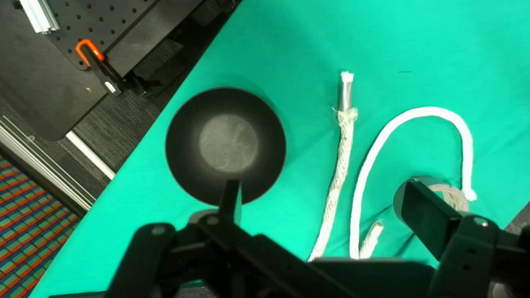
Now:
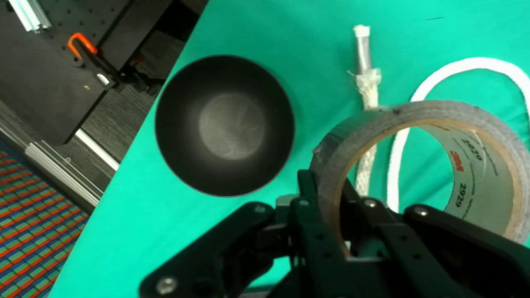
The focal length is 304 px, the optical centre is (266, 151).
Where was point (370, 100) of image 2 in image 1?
[347, 133]
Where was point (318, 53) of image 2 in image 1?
[309, 88]
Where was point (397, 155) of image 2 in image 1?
[364, 179]
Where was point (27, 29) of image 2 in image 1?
[36, 30]
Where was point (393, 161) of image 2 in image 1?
[360, 184]
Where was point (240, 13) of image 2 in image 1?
[245, 46]
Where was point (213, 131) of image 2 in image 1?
[211, 146]
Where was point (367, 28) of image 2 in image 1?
[352, 75]
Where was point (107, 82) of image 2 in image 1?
[113, 91]
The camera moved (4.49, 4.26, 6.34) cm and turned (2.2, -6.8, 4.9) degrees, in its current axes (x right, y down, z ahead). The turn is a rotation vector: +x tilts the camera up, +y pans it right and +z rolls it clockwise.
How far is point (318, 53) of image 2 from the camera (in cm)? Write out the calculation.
In image 1: (309, 88)
Lens distortion: small
Without the rotation = (309, 88) rotated by (-2.2, 6.8, -4.9) degrees = (341, 94)
Shift in y = 94 − 53 = 41 px
Pixels from centre = 94 − 151 = -57 px
Depth = (focal length × move down − pixels from centre × move ahead) ÷ shift = (304 × 4.26 − (-57) × 6.34) ÷ 41 = (1295.04 − (-361.38)) ÷ 41 = 1656.42 ÷ 41 = 40.4 cm
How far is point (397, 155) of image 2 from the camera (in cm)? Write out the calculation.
In image 1: (364, 179)
Lens distortion: small
Without the rotation = (364, 179) rotated by (-2.2, 6.8, -4.9) degrees = (409, 182)
Shift in y = 182 − 155 = 27 px
Pixels from centre = 182 − 151 = 31 px
Depth = (focal length × move down − pixels from centre × move ahead) ÷ shift = (304 × 4.26 − 31 × 6.34) ÷ 27 = (1295.04 − 196.54) ÷ 27 = 1098.5 ÷ 27 = 40.7 cm
